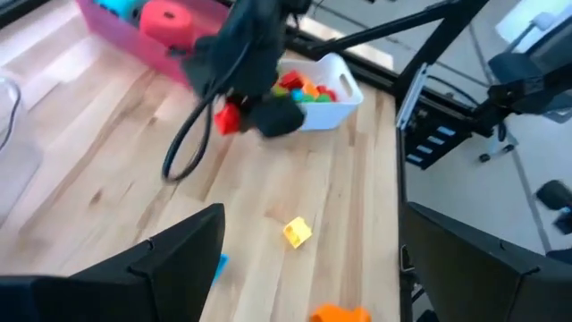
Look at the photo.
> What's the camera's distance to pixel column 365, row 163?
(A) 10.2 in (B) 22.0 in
B
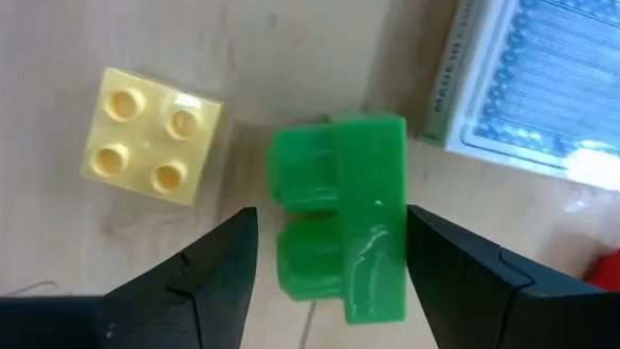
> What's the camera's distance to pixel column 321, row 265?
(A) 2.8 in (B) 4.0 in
B
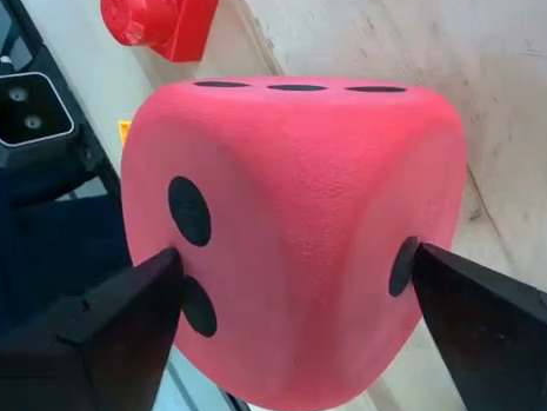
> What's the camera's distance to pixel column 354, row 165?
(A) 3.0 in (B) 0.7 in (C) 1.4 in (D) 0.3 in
A
